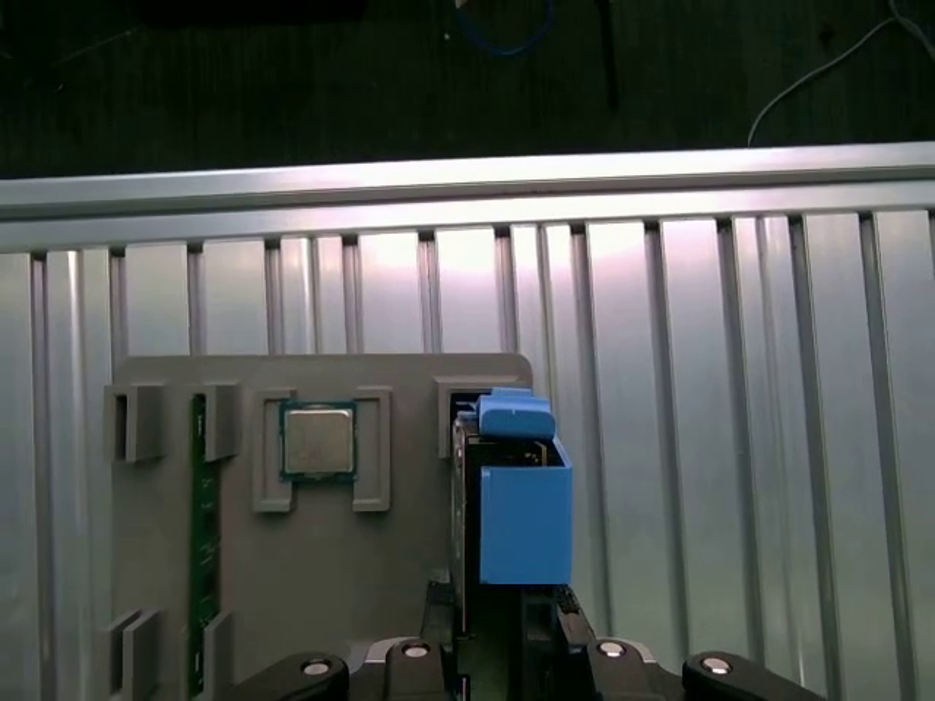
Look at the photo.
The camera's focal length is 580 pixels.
Operator: In the real world, how wide is the small square silver processor chip? (in m)
Robot: 0.033 m
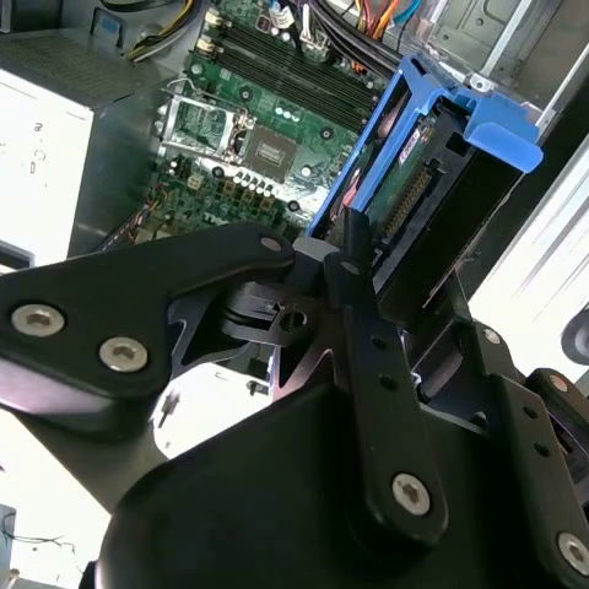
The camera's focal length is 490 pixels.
Operator: In the real world, how wide is the chip at x=270, y=153? (in m)
Robot: 0.042 m
